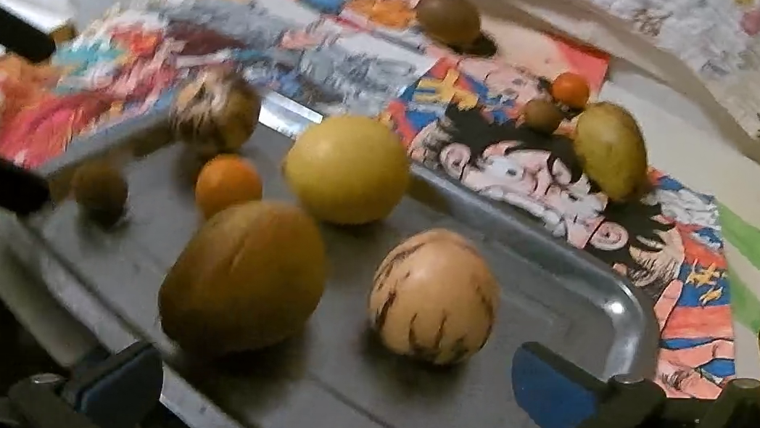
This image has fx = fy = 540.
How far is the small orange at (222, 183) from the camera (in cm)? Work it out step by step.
True size: about 3.1 cm
Endpoints: (195, 194), (256, 170)
Apparent size = sqrt((256 - 195)^2 + (194 - 170)^2) = 66 px
Depth = focal length * true size / apparent size = 540 * 3.1 / 66 = 25.4 cm
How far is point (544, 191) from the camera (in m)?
0.338
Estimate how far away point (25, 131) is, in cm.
30.6
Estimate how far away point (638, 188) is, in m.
0.330
